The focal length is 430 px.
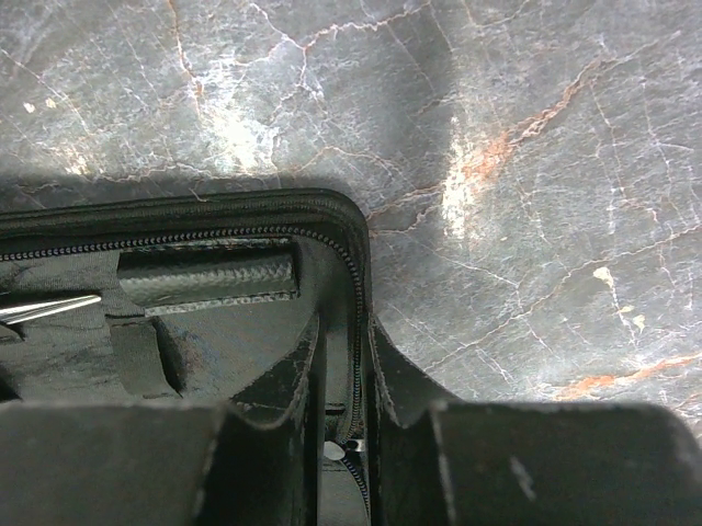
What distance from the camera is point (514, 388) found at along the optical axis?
166 millimetres

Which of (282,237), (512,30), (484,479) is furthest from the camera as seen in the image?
(282,237)

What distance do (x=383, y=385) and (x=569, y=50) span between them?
0.095 meters

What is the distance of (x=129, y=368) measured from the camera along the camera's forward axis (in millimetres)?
173

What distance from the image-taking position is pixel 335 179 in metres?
0.130

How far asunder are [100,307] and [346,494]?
134mm

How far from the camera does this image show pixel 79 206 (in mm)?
142

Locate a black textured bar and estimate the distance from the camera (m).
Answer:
(208,279), 0.139 m

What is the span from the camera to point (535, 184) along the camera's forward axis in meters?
0.125

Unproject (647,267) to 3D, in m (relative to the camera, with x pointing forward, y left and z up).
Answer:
(0.136, -0.095, -0.001)

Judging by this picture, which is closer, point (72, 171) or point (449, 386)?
point (72, 171)

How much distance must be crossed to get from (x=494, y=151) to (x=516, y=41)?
2.8cm

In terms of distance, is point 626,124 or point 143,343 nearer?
point 626,124

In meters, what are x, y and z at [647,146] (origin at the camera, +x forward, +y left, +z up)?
(0.117, -0.083, 0.033)

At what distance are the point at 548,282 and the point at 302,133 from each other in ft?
0.304

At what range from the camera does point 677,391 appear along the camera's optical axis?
0.524 ft

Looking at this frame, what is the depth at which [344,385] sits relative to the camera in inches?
6.79

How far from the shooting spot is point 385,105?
11.8cm
